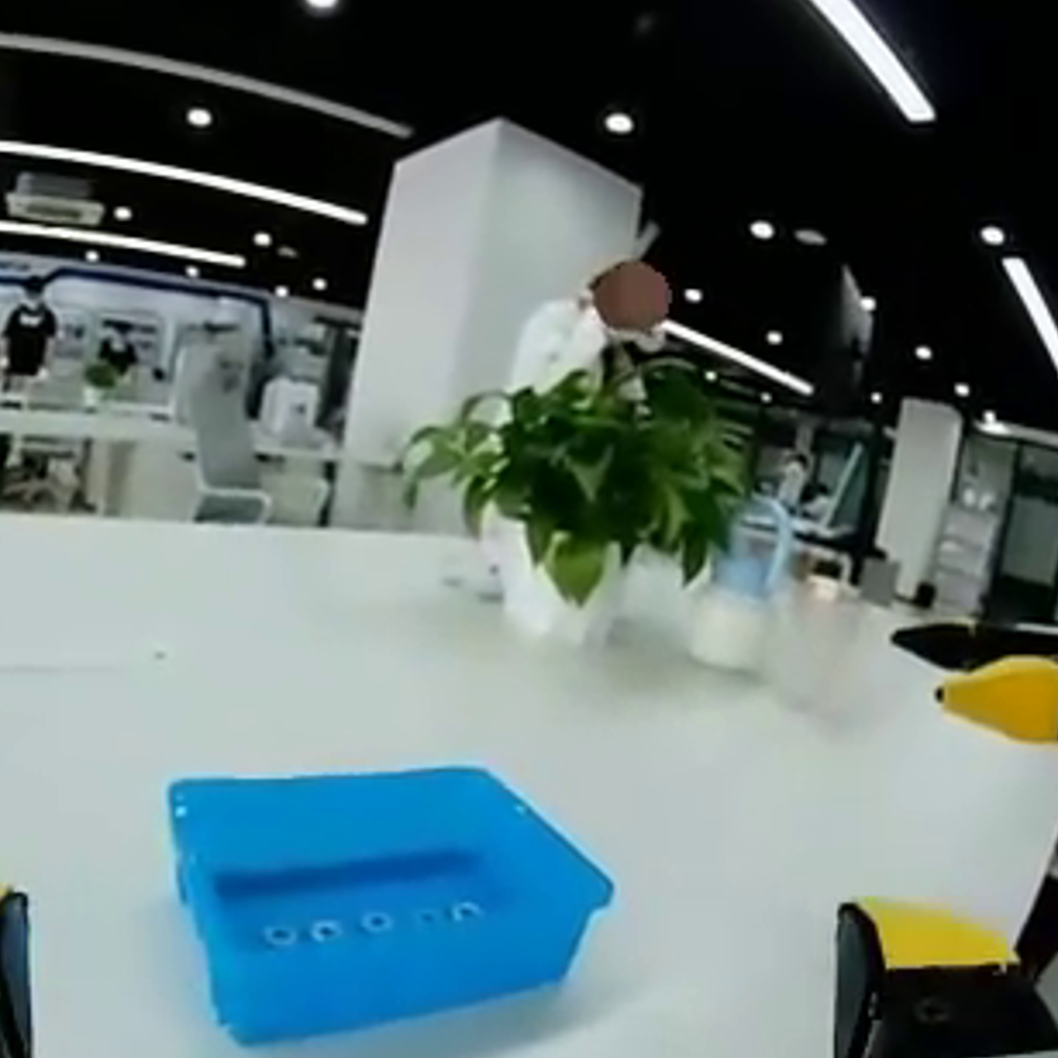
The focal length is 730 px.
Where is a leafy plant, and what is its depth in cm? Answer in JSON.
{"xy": [611, 466], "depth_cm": 71.5}
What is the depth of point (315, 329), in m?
5.233
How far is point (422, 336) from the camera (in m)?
3.220
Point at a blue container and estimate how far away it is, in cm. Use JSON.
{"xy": [349, 897], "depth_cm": 32.2}
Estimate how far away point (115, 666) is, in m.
0.535
